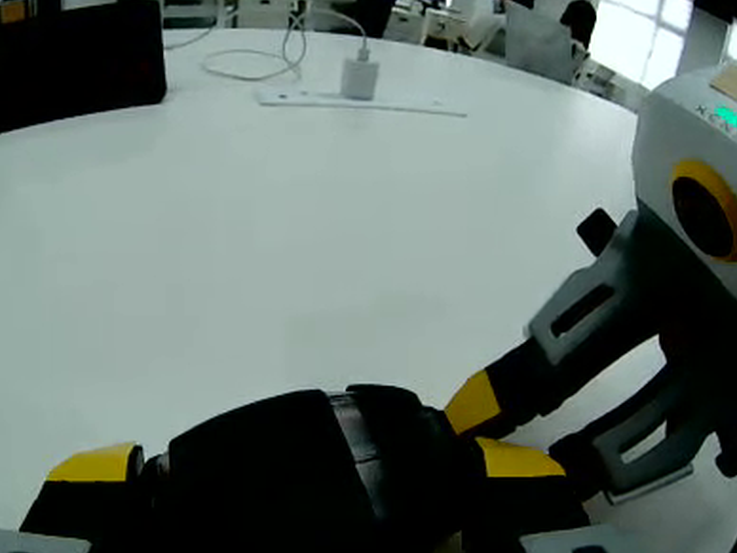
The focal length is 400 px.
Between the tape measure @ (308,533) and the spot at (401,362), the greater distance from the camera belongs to the spot at (401,362).
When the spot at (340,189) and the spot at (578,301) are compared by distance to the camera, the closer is the spot at (578,301).
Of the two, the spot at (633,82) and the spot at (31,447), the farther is the spot at (633,82).
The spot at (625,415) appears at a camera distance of 11 centimetres.
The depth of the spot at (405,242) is 27 centimetres.
